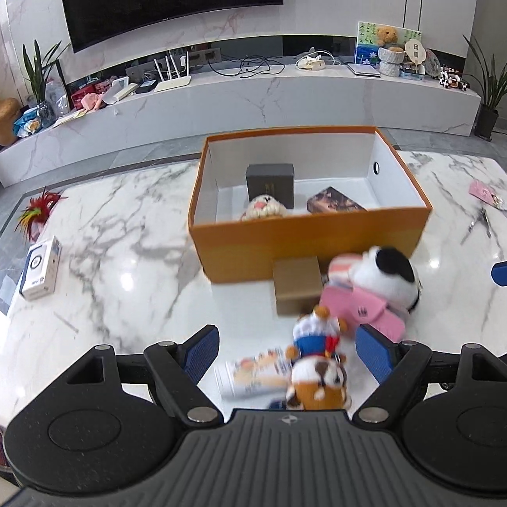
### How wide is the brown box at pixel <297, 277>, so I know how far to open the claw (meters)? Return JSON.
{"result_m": 0.057}

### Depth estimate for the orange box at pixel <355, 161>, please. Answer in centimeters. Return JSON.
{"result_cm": 50.6}

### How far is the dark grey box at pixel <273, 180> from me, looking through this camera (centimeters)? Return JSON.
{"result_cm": 43.8}

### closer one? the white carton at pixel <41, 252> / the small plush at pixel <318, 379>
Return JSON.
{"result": "small plush"}

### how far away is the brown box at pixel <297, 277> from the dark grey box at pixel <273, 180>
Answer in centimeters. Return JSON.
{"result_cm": 17.0}

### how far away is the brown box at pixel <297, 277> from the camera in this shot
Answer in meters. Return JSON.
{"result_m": 0.354}

